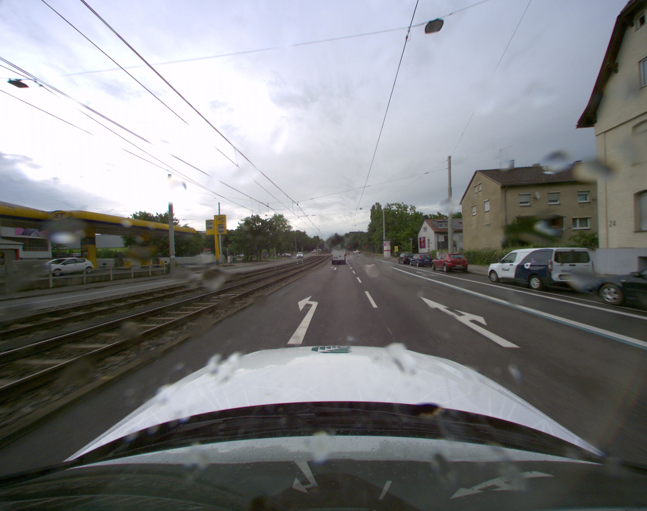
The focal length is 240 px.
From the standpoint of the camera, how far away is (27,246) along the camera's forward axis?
121 feet

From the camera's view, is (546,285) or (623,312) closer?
(623,312)

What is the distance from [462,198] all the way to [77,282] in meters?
41.6

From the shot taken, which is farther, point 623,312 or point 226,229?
point 226,229

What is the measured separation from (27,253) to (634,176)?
215 feet

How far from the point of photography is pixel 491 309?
6563 mm

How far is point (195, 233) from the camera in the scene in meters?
35.8

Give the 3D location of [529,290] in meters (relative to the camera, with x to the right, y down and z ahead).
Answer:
(8.26, 1.47, 9.93)

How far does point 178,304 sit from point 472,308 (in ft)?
29.4

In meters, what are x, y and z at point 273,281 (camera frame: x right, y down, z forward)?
(-3.47, 1.72, 15.49)

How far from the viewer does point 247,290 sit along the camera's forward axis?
37.2ft

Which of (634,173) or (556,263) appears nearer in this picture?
(556,263)

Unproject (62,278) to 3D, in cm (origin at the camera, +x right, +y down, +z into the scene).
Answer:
(-1971, 176, 1799)

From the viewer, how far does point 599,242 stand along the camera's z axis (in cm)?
1316

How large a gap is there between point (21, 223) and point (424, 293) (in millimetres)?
31929

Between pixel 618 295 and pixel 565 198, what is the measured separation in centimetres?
2506

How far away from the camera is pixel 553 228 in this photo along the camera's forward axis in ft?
78.0

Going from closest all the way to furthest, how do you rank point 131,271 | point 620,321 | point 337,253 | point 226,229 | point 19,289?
point 620,321 < point 19,289 < point 131,271 < point 337,253 < point 226,229

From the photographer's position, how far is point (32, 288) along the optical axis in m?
14.7

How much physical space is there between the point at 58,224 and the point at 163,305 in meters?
23.3

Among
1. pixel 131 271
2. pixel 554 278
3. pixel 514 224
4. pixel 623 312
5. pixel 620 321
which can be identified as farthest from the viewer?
pixel 131 271

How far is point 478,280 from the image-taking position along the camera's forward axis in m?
13.8

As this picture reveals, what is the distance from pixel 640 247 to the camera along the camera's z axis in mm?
11323
